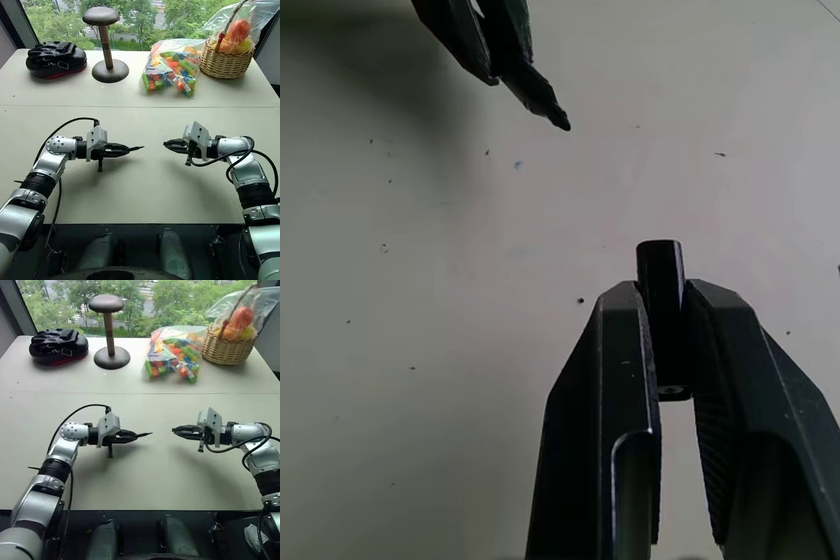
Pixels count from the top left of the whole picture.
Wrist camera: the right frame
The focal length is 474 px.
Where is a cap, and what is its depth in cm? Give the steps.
Pixel: (662, 282)
Endpoints: (658, 239), (672, 399)
Size in the image = √((672 − 658)² + (399 − 239)²) = 161 px
Real size ≈ 3.2 cm
Distance = focal length × real size ÷ size in the image = 474 × 3.2 ÷ 161 = 9.4 cm
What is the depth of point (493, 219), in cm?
16.4
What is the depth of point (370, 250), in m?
0.151
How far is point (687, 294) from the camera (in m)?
0.091
